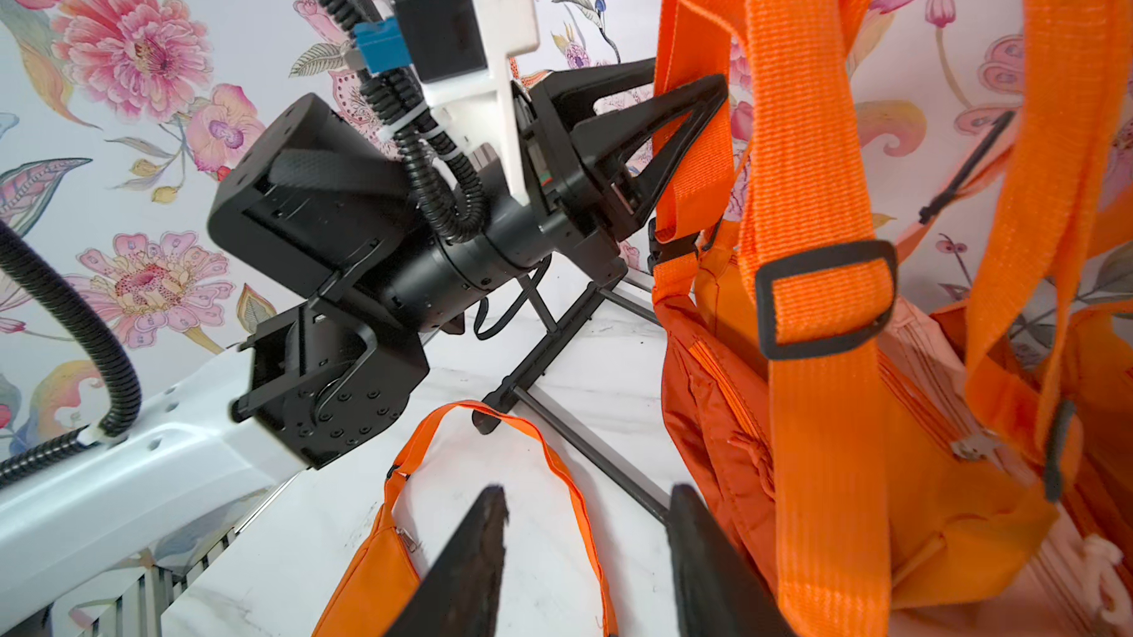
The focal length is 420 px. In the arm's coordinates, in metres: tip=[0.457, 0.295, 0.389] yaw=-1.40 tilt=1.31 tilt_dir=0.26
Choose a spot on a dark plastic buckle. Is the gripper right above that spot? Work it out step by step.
Dark plastic buckle: pixel (858, 252)
Spot straight below the gripper: below the image
Offset right in the image ≈ 0.081 m
Offset up in the image ≈ 0.057 m
Image right, in the arm's axes = (cos(yaw), sin(yaw)) = (cos(-1.40), sin(-1.40)) = (0.170, -0.985)
Image up, in the arm's axes = (-sin(yaw), cos(yaw)) = (0.985, 0.170)
Move = offset right × image right + offset up × image up = 0.081 × (0.170, -0.985) + 0.057 × (0.985, 0.170) = (0.070, -0.070) m
Target = tip + move = (0.457, 0.295) + (0.070, -0.070) = (0.527, 0.225) m
Distance to move = √(0.070² + (-0.070)²) = 0.099 m
Lined up (within 0.02 m)? 0.099 ≥ 0.02, so no
